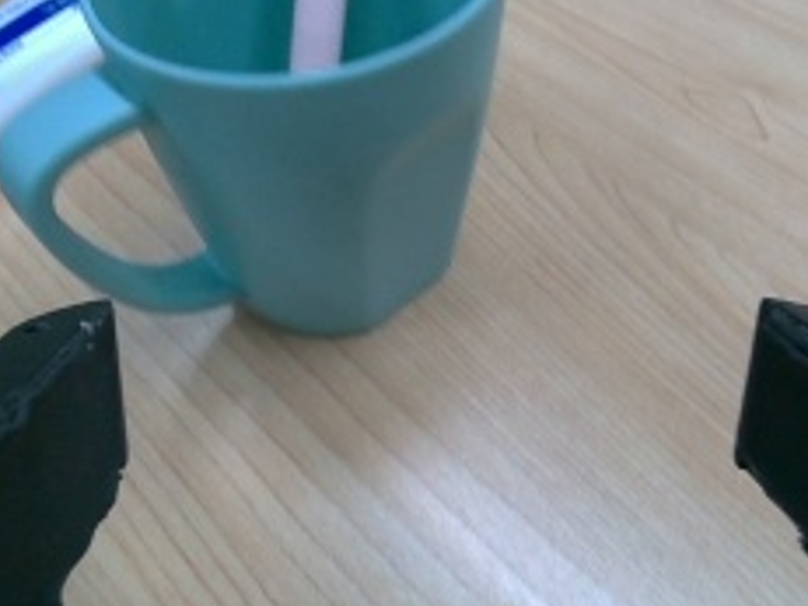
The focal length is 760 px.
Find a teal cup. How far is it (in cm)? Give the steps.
Location: (320, 162)
Endpoints: (104, 61), (484, 118)
Size in pixels = sqrt((484 - 104)^2 + (118 - 61)^2) = 384 px
Real size ≈ 7.9 cm
Depth = focal length * real size / size in pixels = 760 * 7.9 / 384 = 15.6 cm
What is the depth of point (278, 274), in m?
0.190
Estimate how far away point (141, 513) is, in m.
0.193
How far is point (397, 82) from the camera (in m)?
0.134
